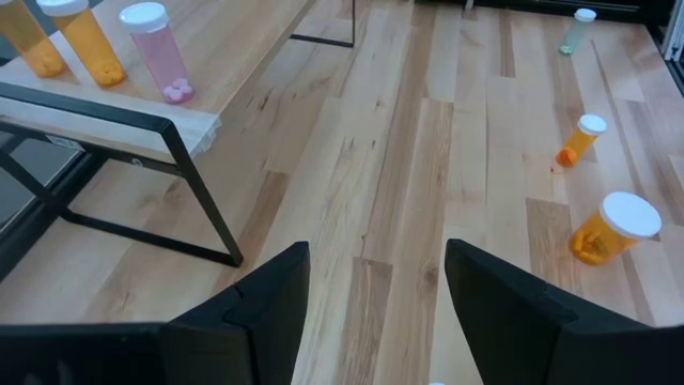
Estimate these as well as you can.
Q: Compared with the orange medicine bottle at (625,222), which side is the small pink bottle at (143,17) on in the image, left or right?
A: left
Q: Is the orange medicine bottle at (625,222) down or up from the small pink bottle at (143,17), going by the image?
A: down
